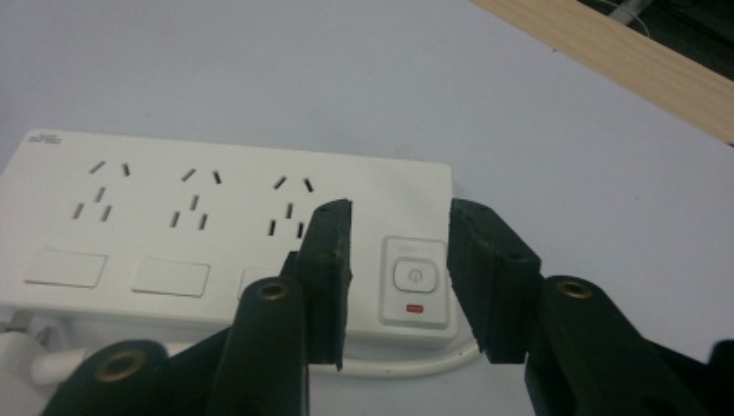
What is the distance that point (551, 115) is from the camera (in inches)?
9.47

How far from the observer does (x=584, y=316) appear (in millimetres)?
64

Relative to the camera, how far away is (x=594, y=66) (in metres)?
0.263

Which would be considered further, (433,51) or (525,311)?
(433,51)

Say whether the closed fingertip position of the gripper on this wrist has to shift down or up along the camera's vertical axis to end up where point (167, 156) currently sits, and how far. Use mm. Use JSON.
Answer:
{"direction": "up", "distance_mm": 31}

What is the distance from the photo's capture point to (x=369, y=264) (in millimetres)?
164

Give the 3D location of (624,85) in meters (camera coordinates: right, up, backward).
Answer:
(0.177, 0.084, -0.257)

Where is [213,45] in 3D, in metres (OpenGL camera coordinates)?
(-0.103, 0.109, -0.253)

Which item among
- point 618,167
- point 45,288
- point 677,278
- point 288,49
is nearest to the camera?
point 45,288

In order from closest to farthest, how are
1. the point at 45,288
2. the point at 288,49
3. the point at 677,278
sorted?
1. the point at 45,288
2. the point at 677,278
3. the point at 288,49

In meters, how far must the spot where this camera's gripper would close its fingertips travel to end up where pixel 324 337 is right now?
0.042

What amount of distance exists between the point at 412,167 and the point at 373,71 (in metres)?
0.095

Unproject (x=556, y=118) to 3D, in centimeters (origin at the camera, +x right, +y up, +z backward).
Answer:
(12.1, 5.7, -23.9)

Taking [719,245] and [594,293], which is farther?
[719,245]

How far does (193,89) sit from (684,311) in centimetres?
29.9

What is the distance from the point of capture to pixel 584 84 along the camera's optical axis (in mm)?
255

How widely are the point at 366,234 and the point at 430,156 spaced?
7.6cm

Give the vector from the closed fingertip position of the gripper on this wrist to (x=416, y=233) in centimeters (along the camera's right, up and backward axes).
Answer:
(1.4, -0.5, -5.9)

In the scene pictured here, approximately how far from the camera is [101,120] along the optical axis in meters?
0.221

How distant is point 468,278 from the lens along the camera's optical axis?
0.290 ft

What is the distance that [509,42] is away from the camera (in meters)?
0.270

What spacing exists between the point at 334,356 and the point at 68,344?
0.506ft

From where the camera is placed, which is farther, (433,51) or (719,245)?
(433,51)

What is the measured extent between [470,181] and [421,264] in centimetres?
7.5

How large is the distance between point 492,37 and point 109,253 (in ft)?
0.888

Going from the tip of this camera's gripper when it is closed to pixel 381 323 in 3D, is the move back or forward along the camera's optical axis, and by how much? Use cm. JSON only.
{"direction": "forward", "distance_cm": 3.9}

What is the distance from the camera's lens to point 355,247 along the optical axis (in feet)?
0.547
